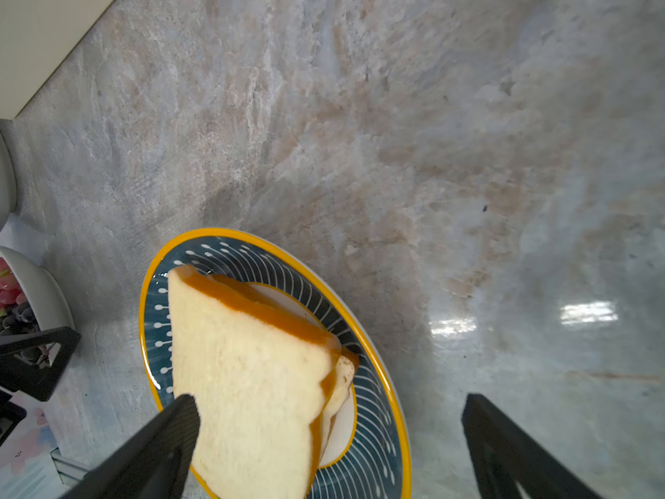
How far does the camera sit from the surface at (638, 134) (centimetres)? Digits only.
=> 10
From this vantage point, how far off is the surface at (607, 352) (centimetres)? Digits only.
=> 11
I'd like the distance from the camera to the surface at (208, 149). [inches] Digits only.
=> 8
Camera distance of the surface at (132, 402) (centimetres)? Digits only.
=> 34
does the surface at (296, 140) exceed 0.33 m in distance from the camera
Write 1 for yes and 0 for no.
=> 0
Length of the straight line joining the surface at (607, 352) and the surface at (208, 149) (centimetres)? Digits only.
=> 24
